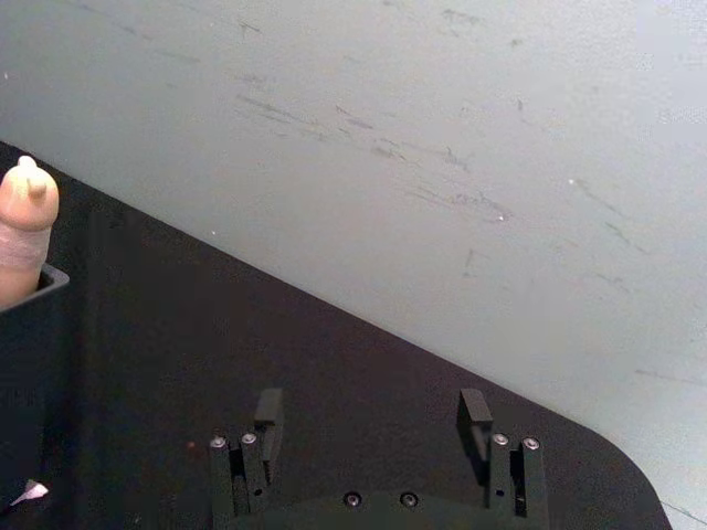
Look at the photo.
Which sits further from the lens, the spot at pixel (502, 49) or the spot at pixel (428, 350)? That's the spot at pixel (428, 350).
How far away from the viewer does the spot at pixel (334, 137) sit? The spot at pixel (334, 137) sits about 15.7 inches away.
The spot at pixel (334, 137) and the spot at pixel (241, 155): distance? 3.9 inches
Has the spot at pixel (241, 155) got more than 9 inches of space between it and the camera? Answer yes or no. Yes.
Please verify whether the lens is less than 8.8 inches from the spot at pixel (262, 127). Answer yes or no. No.
